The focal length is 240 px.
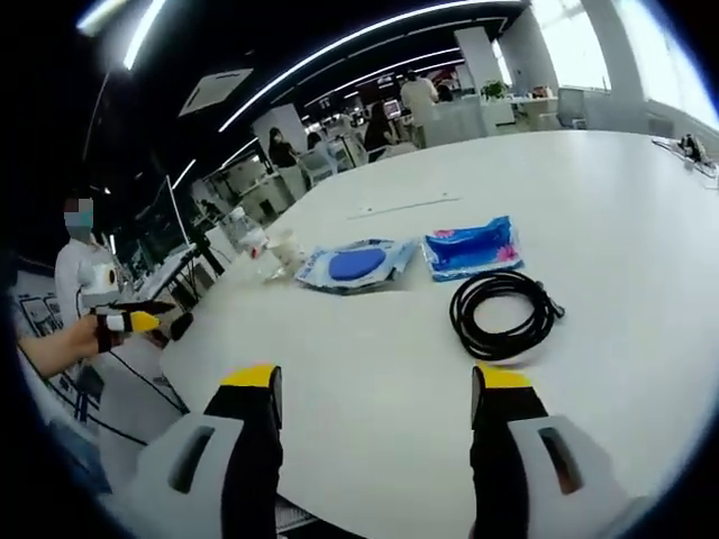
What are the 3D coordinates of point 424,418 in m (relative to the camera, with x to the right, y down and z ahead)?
(0.049, 0.142, 0.179)

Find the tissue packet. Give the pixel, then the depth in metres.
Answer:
[472, 246], 0.317 metres

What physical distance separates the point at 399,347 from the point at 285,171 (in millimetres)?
3902

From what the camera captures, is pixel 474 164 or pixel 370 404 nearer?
pixel 370 404

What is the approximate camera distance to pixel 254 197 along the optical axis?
4545 mm

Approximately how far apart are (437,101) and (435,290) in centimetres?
273.3

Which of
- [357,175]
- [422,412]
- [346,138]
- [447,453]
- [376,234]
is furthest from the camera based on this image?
[346,138]

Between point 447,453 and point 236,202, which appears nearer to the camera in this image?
point 447,453

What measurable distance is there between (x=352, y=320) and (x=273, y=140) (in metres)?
3.85

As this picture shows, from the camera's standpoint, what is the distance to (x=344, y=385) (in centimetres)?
23.9

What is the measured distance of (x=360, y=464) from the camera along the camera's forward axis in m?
0.16

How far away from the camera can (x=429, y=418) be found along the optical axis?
0.581ft

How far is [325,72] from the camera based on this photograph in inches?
167.14

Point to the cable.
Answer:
(502,299)

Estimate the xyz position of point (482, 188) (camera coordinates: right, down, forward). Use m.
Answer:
(0.256, -0.173, 0.483)

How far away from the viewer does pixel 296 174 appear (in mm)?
3562

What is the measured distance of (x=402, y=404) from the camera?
0.651ft

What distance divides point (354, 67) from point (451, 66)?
2.31 meters

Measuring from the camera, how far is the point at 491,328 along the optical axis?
22.4 cm
